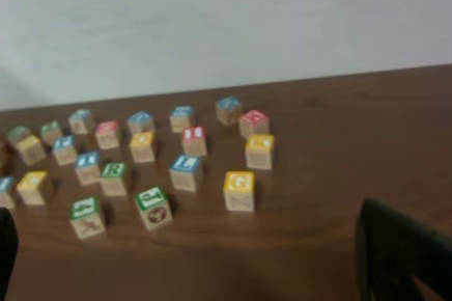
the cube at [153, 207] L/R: left
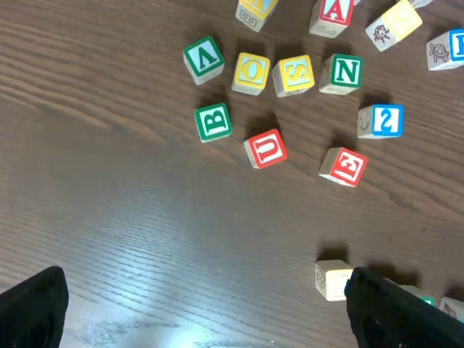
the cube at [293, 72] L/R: right
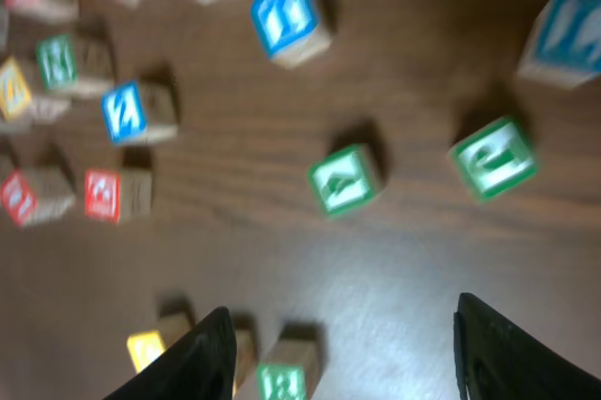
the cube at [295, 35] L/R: left
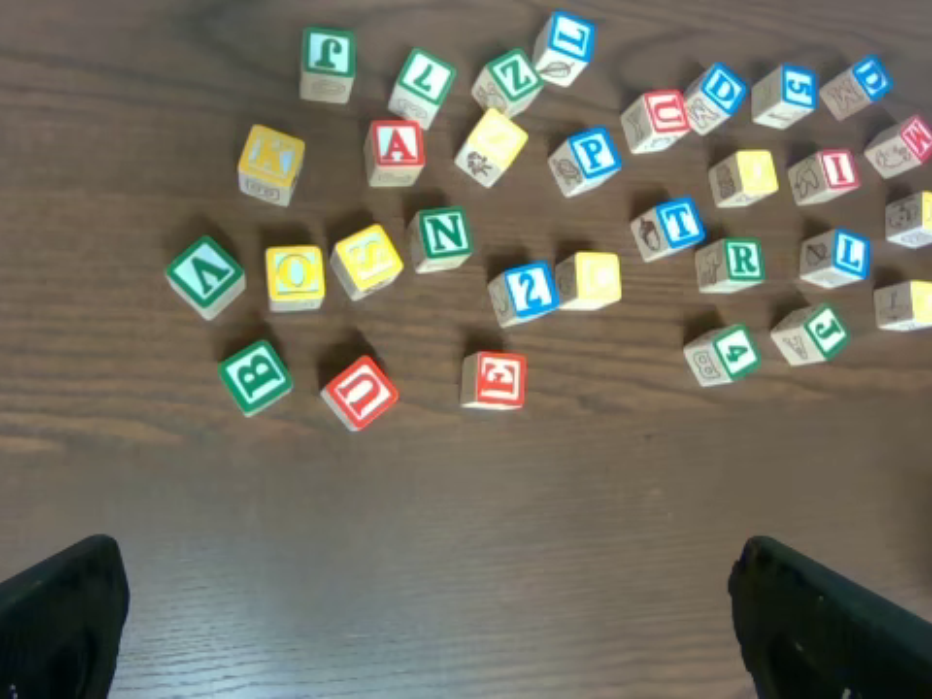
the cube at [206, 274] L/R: left
